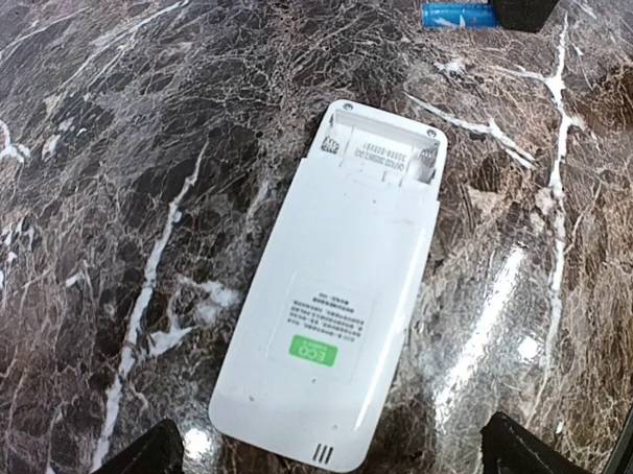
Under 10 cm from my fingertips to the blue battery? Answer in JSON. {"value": false}
